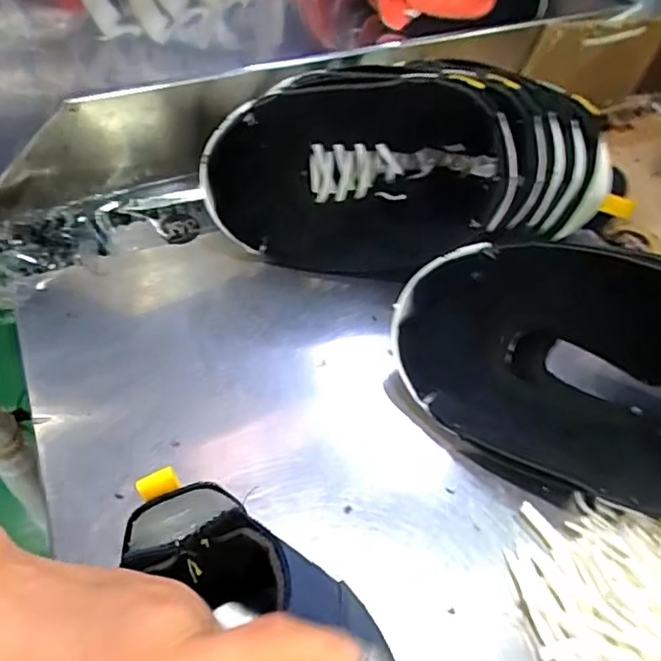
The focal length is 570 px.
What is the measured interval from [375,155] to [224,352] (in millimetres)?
213

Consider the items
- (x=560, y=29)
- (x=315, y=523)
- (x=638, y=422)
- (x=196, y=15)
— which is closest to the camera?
(x=315, y=523)

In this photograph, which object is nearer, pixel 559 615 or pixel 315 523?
pixel 559 615

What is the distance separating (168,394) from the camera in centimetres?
39.2

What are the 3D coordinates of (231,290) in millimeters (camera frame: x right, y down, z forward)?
(-81, -33, 463)

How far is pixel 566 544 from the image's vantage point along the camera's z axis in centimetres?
32.7

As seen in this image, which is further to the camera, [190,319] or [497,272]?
[190,319]

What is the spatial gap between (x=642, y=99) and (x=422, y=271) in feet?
1.606

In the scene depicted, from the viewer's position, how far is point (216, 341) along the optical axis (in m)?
0.426

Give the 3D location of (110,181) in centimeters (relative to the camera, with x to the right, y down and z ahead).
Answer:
(-19.0, -12.8, 49.0)

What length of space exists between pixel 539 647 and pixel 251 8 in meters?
1.172

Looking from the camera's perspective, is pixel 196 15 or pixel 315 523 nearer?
pixel 315 523

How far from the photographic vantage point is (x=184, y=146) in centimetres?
48.8

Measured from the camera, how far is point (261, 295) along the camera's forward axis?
18.13 inches

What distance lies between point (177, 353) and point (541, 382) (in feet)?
0.856

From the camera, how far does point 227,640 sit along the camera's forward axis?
0.618 ft

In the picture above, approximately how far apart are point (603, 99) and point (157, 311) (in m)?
0.579

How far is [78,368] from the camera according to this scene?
15.82 inches

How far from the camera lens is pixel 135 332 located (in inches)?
16.75

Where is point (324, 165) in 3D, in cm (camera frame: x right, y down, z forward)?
(-0.5, -13.4, 46.3)

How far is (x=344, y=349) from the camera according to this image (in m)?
0.425

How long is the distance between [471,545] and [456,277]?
171 mm

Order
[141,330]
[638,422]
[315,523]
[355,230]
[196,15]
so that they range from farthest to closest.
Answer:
[196,15] → [355,230] → [141,330] → [638,422] → [315,523]
